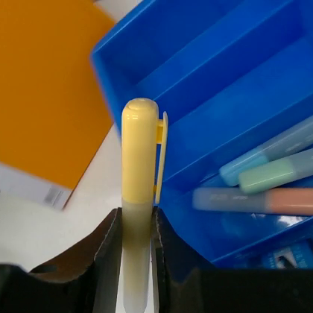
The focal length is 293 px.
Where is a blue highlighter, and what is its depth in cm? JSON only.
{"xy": [283, 146], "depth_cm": 25.8}
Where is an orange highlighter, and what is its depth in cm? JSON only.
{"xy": [262, 202], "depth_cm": 26.1}
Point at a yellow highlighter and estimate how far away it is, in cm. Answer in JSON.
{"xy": [139, 170], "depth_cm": 12.1}
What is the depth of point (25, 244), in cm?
45.2
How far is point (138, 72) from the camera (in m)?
0.361
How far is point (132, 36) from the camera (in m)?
0.315
